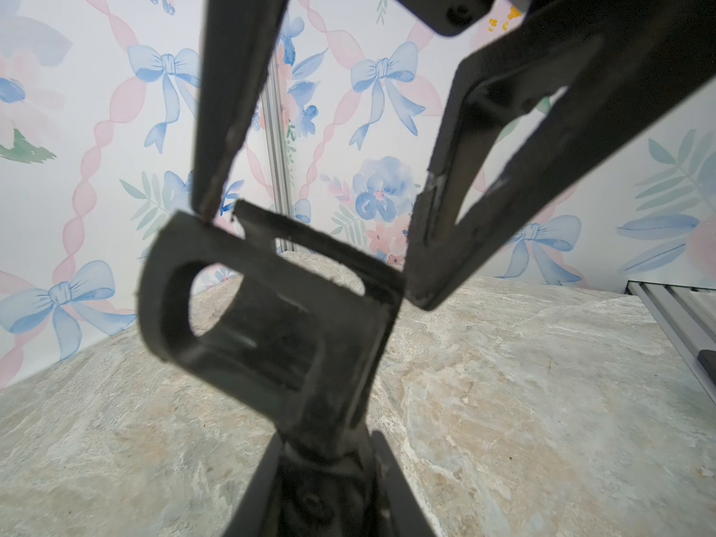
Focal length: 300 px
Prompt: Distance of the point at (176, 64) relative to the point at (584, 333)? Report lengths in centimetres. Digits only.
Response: 75.9

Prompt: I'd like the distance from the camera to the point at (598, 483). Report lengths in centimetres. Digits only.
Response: 23.9

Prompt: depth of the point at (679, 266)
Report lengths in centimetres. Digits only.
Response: 51.5

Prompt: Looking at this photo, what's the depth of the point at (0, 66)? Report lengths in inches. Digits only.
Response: 13.1

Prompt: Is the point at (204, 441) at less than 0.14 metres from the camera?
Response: no

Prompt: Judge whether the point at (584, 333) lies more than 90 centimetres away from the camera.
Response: no

